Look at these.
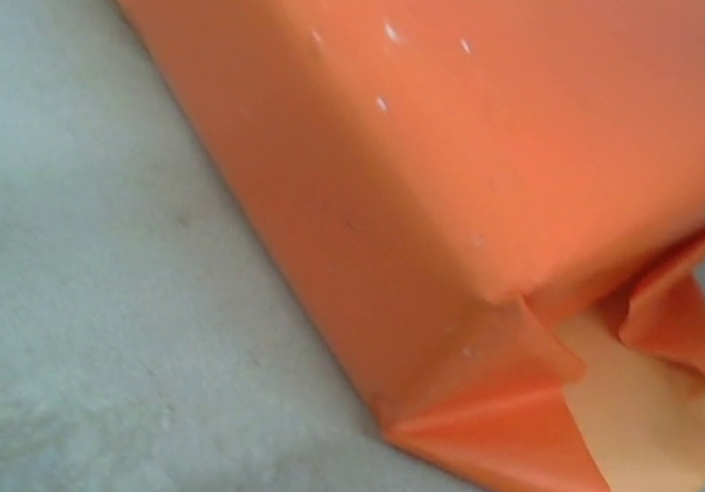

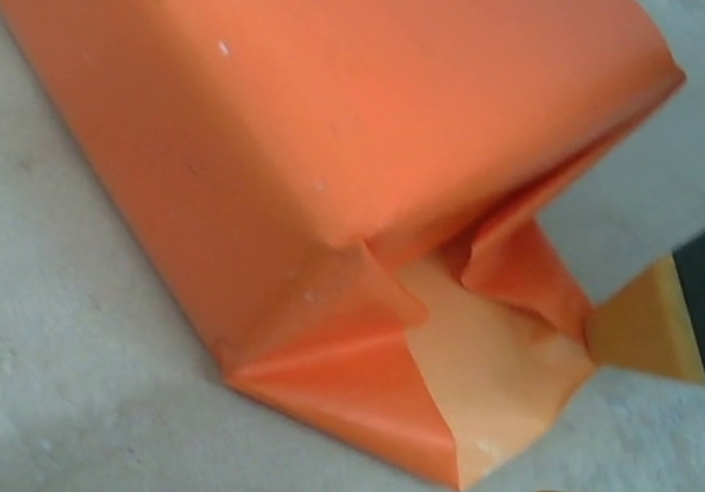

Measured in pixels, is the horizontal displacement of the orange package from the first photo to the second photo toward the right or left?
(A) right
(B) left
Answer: B
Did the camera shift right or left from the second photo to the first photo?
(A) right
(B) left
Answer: B
